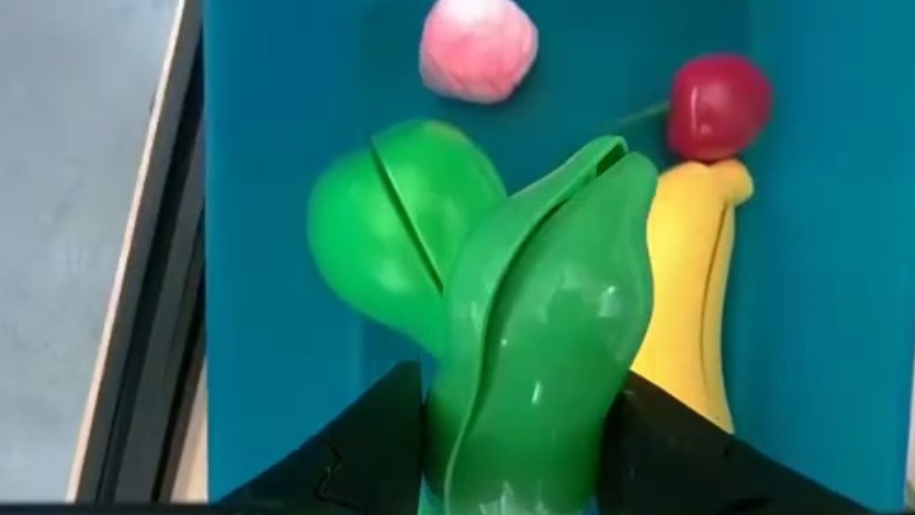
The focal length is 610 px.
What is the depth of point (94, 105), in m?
1.124
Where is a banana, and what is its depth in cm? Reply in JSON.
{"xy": [701, 191], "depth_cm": 14.0}
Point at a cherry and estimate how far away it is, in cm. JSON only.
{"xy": [718, 118], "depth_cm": 14.1}
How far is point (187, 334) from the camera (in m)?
0.178
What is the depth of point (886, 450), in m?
0.105
